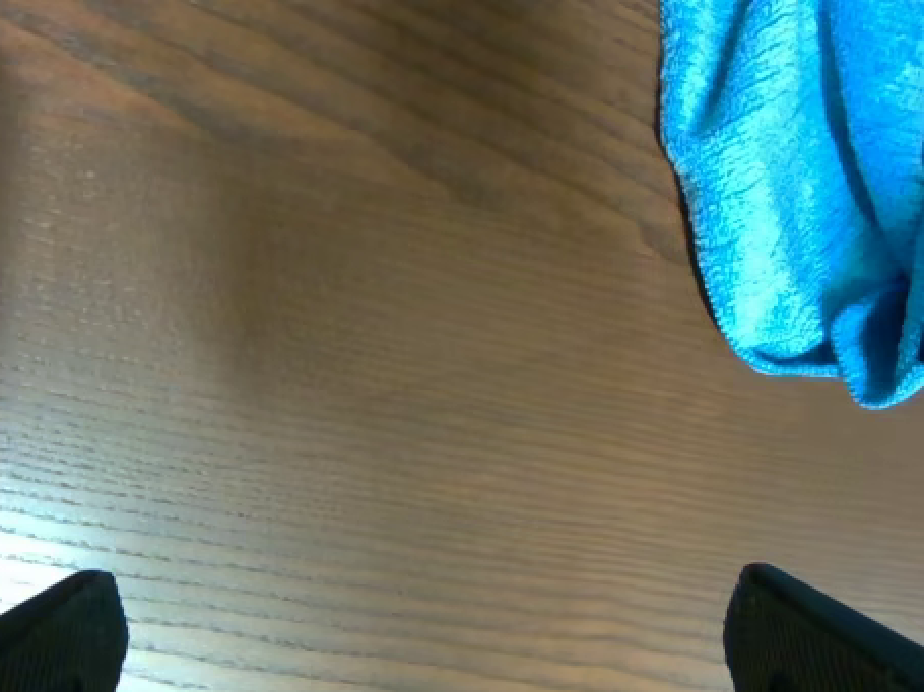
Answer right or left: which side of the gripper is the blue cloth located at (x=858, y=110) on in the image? right
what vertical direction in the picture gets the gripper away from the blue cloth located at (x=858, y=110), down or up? down
